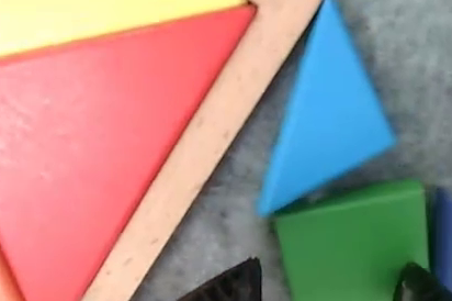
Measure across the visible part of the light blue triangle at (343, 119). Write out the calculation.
Real size: about 2.4 cm
Edge pixels: (288, 103), (394, 135)
Size in the image = sqrt((394 - 288)^2 + (135 - 103)^2) = 111 px
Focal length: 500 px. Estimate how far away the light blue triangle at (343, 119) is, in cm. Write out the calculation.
Distance from the camera = focal length * real size / size in the image = 500 * 2.4 / 111 = 10.8 cm
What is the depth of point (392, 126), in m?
0.12
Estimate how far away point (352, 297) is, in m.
0.13
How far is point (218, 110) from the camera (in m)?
0.11
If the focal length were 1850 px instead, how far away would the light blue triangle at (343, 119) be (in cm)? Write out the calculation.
Distance from the camera = focal length * real size / size in the image = 1850 * 2.4 / 111 = 40.0 cm
